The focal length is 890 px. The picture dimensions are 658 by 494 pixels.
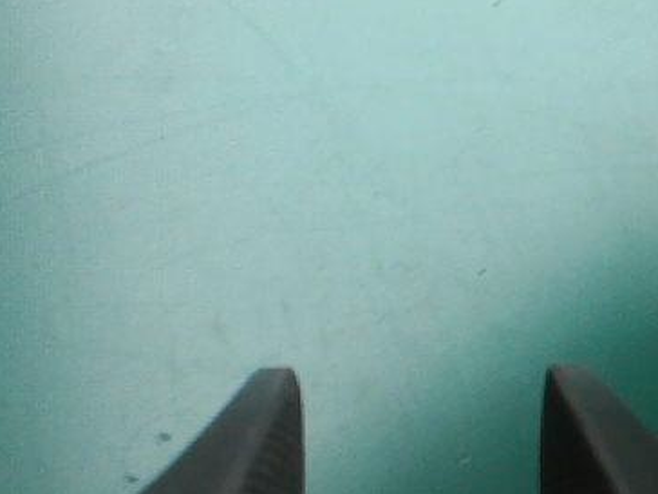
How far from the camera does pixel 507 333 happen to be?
0.313m

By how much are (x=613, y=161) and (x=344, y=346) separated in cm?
13.7

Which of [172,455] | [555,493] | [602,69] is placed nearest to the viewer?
[555,493]

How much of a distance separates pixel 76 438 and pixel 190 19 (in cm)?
16.3

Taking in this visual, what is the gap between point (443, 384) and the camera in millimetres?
301

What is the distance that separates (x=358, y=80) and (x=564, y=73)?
9.0cm

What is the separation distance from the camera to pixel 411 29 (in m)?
0.366

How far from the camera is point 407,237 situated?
0.323 m

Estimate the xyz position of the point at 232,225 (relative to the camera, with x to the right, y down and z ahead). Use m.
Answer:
(-0.033, -0.008, 0.313)

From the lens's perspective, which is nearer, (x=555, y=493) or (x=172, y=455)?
(x=555, y=493)

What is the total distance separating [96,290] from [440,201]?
124mm

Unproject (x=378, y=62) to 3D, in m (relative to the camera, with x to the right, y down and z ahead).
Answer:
(0.020, -0.074, 0.356)

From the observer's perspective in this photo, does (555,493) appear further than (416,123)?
No

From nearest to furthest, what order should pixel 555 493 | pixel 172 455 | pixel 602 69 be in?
pixel 555 493 < pixel 172 455 < pixel 602 69

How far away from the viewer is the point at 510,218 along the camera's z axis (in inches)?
13.12

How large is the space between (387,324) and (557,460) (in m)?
0.199

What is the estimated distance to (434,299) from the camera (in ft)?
1.030

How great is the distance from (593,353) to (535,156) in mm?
82

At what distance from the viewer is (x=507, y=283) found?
32.1cm

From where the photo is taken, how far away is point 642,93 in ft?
1.207

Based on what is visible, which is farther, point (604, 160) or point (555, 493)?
point (604, 160)

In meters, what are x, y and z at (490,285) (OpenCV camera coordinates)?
(0.058, 0.014, 0.320)

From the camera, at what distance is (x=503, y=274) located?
1.059 ft
